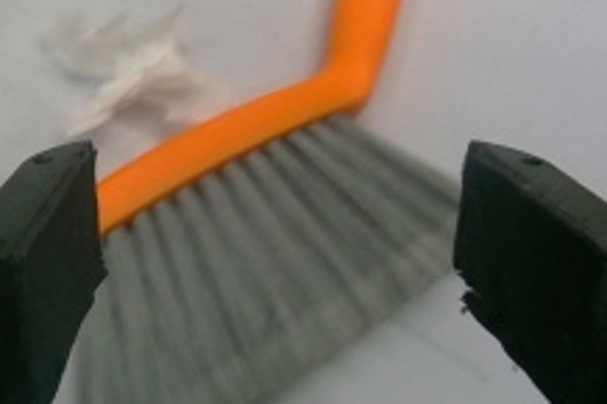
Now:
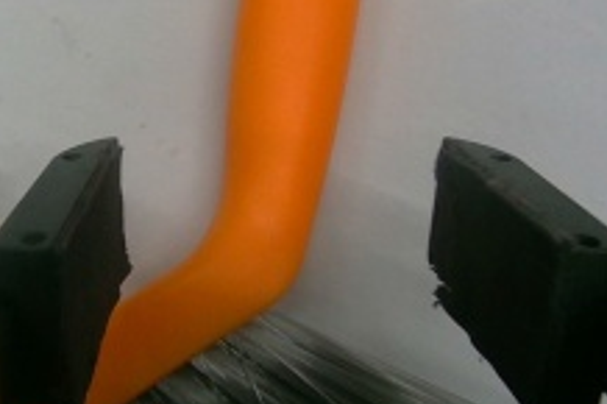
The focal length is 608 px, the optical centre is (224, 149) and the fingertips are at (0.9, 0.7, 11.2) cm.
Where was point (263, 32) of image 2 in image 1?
out of view
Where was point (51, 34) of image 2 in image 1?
out of view
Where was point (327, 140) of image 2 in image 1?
[385, 44]
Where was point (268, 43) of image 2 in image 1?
out of view
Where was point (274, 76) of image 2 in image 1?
[358, 8]
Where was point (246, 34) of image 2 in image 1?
out of view
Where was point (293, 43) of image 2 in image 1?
out of view
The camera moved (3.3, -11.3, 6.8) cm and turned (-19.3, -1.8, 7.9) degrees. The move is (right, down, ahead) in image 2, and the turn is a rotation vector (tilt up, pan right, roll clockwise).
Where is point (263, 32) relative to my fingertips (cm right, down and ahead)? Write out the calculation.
In image 1: out of view, so can't triangulate
Depth by eye: about 12.2 cm
Right of the camera = (x - centre x) * depth / focal length = (263 - 224) * 12.2 / 608 = 0.8 cm
Down from the camera = (y - centre y) * depth / focal length = (32 - 149) * 12.2 / 608 = -2.3 cm
From the fingertips = (right, down, depth) - fingertips = (0.8, -2.3, 12.2) - (0.9, 0.7, 11.2) = (-0.1, -3.0, 1.0) cm
Between the fingers? no
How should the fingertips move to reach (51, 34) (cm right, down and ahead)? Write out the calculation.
In image 1: out of view, so can't triangulate
Depth by eye: about 13.8 cm
Right of the camera = (x - centre x) * depth / focal length = (51 - 224) * 13.8 / 608 = -3.9 cm
Down from the camera = (y - centre y) * depth / focal length = (34 - 149) * 13.8 / 608 = -2.6 cm
From the fingertips = (right, down, depth) - fingertips = (-3.9, -2.6, 13.8) - (0.9, 0.7, 11.2) = (-4.8, -3.3, 2.6) cm
Between the fingers? no
